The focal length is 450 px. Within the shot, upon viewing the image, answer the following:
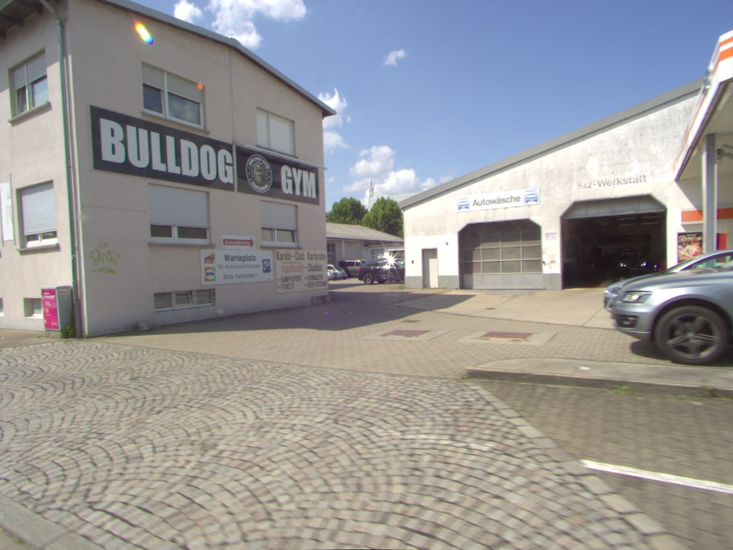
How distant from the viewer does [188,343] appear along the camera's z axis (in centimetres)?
890

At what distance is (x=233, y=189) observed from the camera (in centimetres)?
1392

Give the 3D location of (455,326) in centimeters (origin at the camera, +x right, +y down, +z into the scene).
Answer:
(209, 115, 1054)

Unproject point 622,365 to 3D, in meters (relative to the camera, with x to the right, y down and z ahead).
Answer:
(3.04, 1.03, 5.36)

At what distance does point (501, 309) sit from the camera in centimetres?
1479

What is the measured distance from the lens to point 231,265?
13757mm

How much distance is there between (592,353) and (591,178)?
15341 millimetres

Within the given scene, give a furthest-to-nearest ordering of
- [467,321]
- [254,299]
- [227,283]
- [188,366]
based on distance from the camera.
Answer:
1. [254,299]
2. [227,283]
3. [467,321]
4. [188,366]

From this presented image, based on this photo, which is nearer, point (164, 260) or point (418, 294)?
point (164, 260)

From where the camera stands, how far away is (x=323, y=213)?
58.9 ft

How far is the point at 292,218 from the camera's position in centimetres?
1642

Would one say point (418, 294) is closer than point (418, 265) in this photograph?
Yes

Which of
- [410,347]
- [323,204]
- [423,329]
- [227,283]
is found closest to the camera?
[410,347]

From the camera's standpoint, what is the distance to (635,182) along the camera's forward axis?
1889 centimetres

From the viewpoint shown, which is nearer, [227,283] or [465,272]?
[227,283]

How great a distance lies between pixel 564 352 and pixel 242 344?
5.68 meters

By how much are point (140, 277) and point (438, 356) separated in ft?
26.7

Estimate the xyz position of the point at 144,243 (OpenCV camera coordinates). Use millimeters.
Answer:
(-5642, -760, 11339)

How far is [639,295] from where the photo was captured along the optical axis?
20.1 feet

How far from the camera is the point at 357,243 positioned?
57.9m

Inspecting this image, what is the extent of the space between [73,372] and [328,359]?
378 cm

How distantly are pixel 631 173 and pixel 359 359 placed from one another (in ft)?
56.4

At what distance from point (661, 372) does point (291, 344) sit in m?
5.89
